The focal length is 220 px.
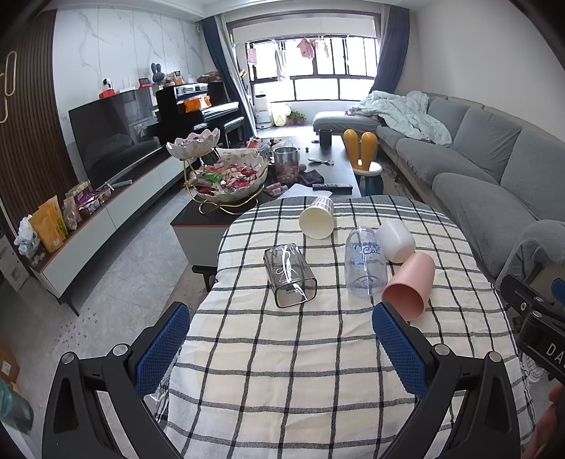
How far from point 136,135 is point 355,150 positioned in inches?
78.26

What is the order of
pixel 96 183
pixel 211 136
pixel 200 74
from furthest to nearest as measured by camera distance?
pixel 200 74 > pixel 96 183 > pixel 211 136

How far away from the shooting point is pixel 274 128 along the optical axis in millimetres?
4242

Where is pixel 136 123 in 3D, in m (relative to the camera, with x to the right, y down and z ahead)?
(-1.434, -1.070, 1.647)

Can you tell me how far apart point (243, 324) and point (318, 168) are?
89.2 cm

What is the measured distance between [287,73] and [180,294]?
443.8cm

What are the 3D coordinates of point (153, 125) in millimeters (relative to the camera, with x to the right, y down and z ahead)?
(-1398, -1154, 1922)

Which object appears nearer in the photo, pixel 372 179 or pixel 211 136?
pixel 211 136

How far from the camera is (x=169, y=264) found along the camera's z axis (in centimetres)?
120.8

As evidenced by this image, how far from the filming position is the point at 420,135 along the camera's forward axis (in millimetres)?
1564

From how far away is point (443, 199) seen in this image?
92.3 centimetres

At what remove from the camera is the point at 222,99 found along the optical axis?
3.033m

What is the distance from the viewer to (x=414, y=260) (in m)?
0.317

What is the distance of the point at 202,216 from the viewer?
782 millimetres

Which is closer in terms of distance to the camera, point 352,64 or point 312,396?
point 312,396

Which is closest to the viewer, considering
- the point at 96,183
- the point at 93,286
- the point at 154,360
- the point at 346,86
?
the point at 154,360

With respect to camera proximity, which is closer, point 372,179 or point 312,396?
point 312,396

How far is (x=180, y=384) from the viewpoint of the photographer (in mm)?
235

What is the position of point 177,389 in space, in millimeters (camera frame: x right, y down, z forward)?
(-151, 226, 229)

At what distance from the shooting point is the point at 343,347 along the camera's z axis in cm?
27.5

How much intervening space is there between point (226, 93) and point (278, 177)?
300.3 cm

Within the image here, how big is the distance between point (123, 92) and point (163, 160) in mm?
844

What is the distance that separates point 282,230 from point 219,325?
0.263 m
